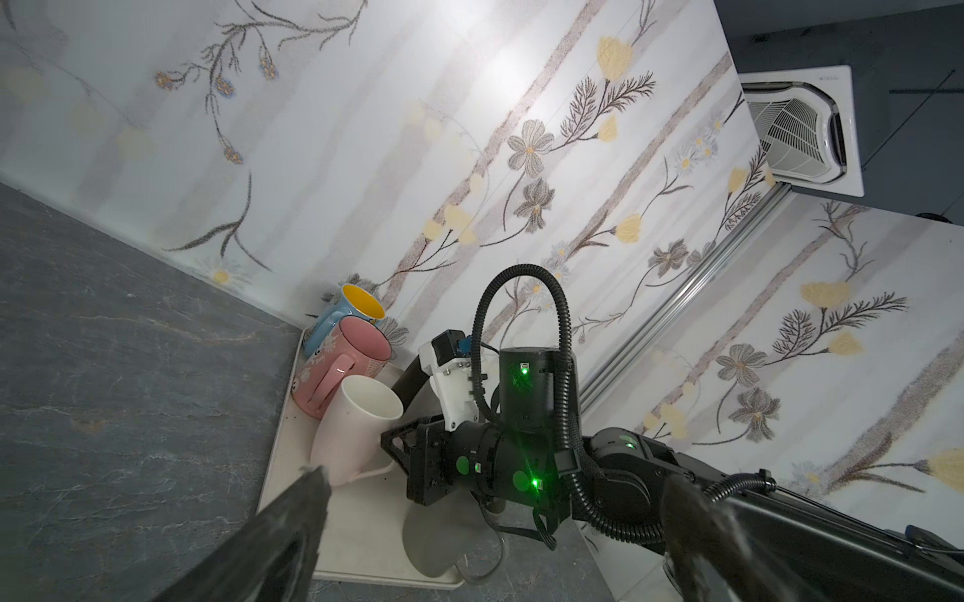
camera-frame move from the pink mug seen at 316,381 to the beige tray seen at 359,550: 85 mm right, 158 mm down and 72 mm back
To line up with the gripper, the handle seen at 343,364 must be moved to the right in this image.
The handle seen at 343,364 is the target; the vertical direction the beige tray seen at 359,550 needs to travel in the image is up.
